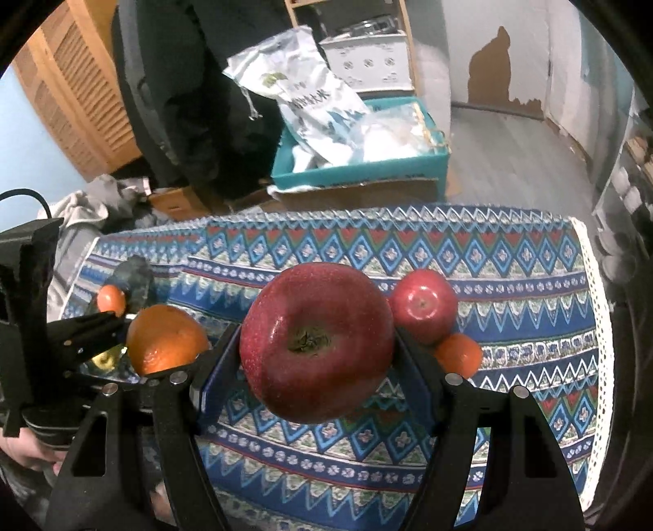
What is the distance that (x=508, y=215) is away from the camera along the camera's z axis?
25.3 cm

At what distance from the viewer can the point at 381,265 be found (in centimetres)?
29.3

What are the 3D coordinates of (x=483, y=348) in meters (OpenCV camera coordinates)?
(0.176, 0.089, 0.212)

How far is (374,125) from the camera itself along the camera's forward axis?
0.431m

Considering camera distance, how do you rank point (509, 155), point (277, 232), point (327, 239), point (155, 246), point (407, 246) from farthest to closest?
point (509, 155)
point (155, 246)
point (277, 232)
point (327, 239)
point (407, 246)

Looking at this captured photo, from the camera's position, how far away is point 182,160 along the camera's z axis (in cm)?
55.6

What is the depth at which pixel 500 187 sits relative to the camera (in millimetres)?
739

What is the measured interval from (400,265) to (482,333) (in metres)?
0.126

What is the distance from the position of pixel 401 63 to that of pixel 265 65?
13.54 inches

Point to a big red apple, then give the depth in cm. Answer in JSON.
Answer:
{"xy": [314, 339], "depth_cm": 8.0}

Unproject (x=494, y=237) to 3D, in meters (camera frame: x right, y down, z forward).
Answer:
(0.221, -0.033, 0.254)

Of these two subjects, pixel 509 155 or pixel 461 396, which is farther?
pixel 509 155

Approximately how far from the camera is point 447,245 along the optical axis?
0.902 feet

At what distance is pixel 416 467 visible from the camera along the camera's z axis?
0.540ft

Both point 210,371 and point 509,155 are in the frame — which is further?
point 509,155

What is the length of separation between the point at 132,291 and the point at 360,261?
0.434m

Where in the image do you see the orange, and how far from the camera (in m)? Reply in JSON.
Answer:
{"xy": [165, 339], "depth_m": 0.139}

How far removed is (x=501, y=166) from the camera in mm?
793

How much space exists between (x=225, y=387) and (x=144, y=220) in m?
1.120
